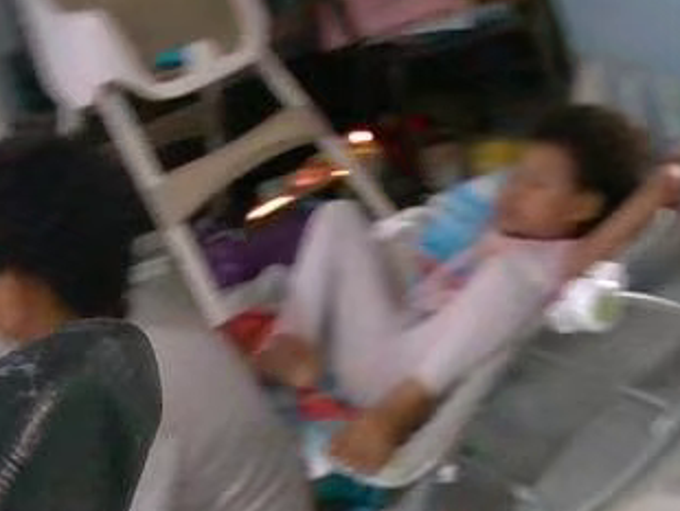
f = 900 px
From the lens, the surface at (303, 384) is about 1.16 metres away.
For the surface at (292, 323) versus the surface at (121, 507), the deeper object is the surface at (292, 323).
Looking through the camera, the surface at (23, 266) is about 0.86 metres away.
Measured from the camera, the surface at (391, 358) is 1.13 metres away.
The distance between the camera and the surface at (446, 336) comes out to 1.05 metres.
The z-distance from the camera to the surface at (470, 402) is 1.05 metres.
